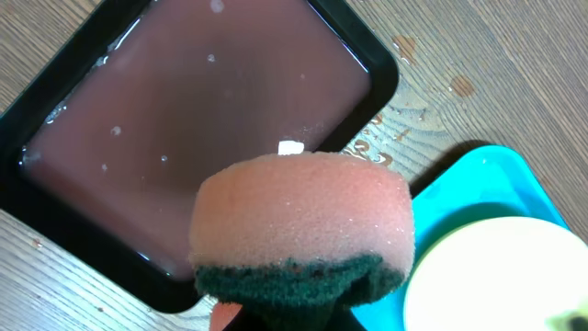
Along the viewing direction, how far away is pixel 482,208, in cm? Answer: 30.5 cm
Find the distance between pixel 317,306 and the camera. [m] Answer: 0.062 m
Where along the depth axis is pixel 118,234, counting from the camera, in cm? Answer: 25.7 cm
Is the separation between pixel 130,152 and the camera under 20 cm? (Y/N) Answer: N
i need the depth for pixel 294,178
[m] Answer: 0.070 m
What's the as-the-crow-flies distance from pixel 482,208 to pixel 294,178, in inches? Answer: 12.1 in
